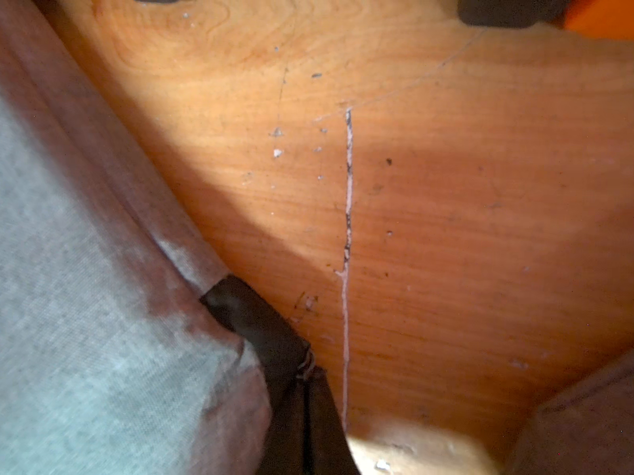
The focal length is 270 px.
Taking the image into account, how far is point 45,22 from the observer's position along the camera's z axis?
0.11 m

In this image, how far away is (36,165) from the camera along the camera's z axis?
0.08 meters

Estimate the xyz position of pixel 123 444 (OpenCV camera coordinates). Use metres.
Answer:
(-0.054, 0.054, 0.073)

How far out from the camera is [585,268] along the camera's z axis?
3.26 inches

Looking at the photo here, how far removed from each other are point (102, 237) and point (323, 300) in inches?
2.83

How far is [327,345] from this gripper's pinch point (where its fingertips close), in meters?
0.01

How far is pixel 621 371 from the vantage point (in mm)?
75

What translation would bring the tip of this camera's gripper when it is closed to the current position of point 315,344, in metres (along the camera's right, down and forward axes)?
(0.001, -0.014, 0.002)

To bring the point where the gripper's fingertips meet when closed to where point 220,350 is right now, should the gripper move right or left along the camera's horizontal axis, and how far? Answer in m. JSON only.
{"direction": "left", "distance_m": 0.030}

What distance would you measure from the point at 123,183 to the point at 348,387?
0.342ft

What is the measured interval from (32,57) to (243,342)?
4.89 inches

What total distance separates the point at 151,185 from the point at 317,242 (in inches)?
2.56

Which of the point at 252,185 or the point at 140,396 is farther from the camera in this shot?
the point at 252,185

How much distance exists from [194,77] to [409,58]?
80mm

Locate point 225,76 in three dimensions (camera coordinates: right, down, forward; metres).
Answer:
(-0.035, -0.057, 0.101)

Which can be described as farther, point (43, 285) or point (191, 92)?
point (191, 92)

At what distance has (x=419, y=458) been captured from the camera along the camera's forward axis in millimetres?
92

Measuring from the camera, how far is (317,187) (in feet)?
0.31

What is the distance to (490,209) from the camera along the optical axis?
8.7cm

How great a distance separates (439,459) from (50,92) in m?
0.18

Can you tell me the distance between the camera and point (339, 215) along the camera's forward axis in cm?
9.5

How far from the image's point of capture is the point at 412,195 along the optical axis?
0.298 ft

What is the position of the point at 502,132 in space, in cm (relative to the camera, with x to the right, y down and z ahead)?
(5.9, -3.1, 8.6)
